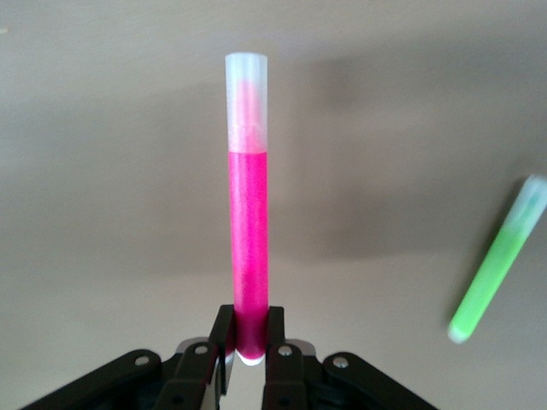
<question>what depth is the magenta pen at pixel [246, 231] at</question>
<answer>It's roughly 13 centimetres from the lens.</answer>
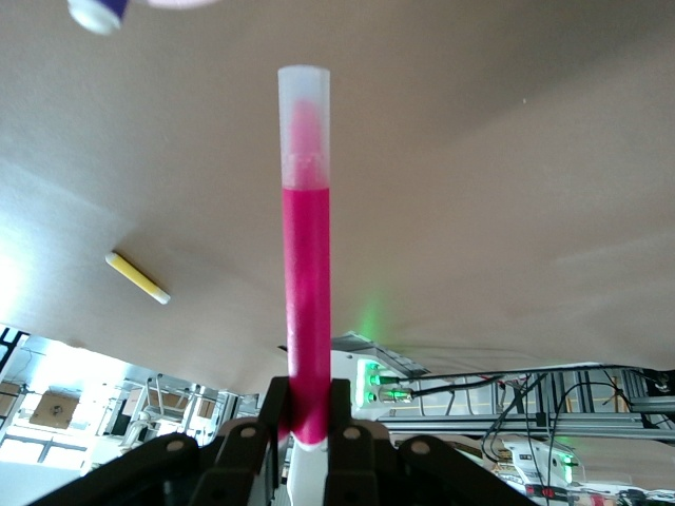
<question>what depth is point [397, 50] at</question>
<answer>It's roughly 24 centimetres from the lens.</answer>
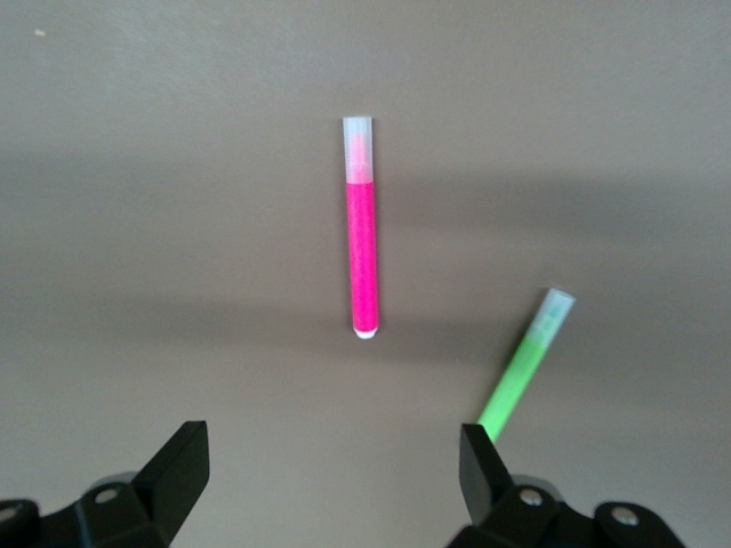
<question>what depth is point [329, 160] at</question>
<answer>It's roughly 25 centimetres from the lens.</answer>
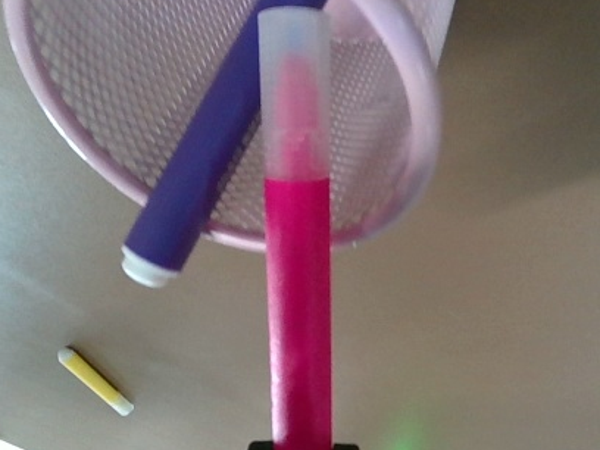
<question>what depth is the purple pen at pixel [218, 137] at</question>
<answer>It's roughly 14 centimetres from the lens.</answer>
